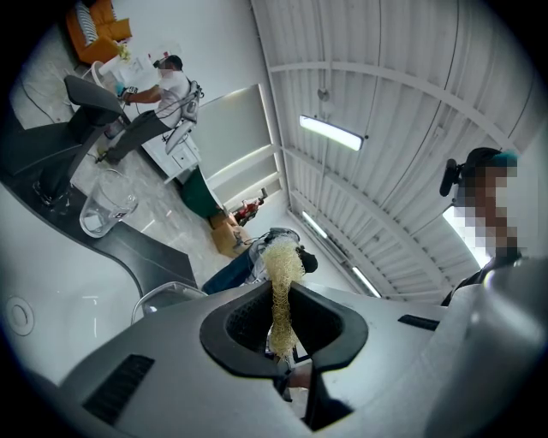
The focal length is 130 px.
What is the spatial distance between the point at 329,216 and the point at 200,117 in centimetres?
398.8

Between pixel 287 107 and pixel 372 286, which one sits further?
pixel 372 286

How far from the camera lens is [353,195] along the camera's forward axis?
216.6 cm

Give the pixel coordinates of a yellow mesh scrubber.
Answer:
(280, 278)

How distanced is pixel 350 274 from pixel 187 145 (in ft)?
17.782

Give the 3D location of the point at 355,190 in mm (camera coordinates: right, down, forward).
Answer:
(1454, -512, 2209)

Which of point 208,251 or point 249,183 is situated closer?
point 208,251

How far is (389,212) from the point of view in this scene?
1.829 meters

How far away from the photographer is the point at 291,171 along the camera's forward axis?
3996 millimetres

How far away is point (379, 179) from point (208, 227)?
3502mm

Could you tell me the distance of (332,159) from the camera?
7.646ft

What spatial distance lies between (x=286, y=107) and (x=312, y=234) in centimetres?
394.3

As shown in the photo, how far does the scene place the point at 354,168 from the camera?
1990 millimetres

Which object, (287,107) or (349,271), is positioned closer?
(287,107)

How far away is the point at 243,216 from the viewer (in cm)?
356.8

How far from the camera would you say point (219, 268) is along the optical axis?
2.122 m

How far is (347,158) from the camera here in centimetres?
201.8

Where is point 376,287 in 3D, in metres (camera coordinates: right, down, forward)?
(2.807, 1.998, 2.943)
